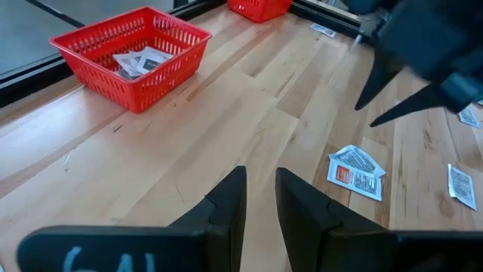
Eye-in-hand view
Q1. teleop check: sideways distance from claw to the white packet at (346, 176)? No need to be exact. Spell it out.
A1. right one hundred nine millimetres

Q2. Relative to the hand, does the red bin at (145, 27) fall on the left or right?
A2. left

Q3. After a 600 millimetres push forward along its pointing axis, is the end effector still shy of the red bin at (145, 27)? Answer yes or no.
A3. no

